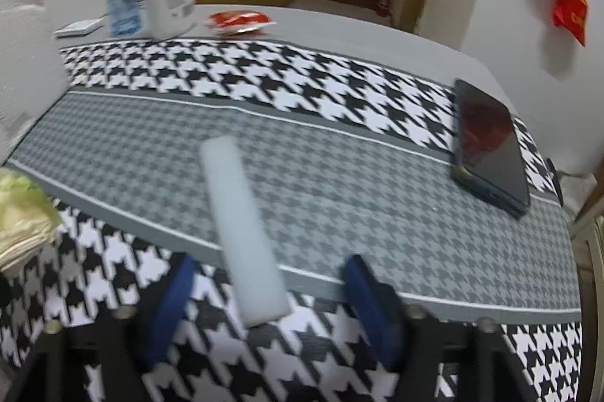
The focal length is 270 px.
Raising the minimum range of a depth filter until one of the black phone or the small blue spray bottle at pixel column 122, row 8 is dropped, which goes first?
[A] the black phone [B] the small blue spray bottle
[A]
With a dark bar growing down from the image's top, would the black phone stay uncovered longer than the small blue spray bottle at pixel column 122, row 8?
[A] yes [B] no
[A]
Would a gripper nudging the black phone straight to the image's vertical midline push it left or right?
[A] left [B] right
[A]
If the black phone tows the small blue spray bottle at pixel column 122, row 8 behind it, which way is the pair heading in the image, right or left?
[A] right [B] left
[A]
